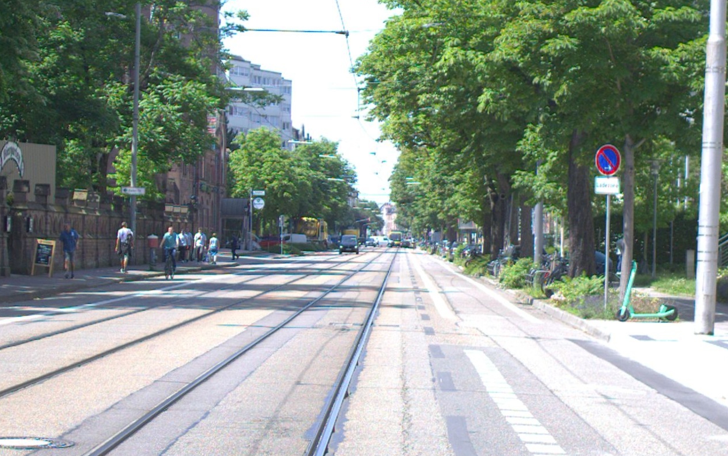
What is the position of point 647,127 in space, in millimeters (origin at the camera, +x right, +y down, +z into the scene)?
(5654, -1985, 39705)

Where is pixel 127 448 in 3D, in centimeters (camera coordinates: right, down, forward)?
(-170, 157, 1426)

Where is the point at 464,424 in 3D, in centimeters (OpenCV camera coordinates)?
(83, 162, 1644)

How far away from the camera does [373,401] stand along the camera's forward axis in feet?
60.9

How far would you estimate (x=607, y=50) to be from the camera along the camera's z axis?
39.2 m

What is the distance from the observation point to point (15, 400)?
696 inches

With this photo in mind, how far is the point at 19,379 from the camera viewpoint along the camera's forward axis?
2009cm

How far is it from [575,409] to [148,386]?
13.8 ft

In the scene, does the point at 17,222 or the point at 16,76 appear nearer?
the point at 17,222

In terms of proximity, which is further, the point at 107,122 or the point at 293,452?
the point at 107,122

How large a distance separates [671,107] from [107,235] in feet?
121

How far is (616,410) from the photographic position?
18.6 m

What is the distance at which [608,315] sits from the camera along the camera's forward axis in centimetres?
3897

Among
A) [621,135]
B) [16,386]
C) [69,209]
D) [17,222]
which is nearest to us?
[16,386]

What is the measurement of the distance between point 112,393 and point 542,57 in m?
23.1

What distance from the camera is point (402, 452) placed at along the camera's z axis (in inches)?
561

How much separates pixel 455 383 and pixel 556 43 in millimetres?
19887

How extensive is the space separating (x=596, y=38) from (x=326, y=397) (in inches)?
829

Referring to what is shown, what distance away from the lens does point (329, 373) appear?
71.4ft

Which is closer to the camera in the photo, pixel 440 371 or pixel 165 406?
pixel 165 406

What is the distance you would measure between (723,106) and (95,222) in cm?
3711

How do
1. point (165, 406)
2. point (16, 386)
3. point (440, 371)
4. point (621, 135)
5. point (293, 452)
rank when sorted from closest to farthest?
point (293, 452) → point (165, 406) → point (16, 386) → point (440, 371) → point (621, 135)

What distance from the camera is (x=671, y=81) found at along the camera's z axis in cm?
3906
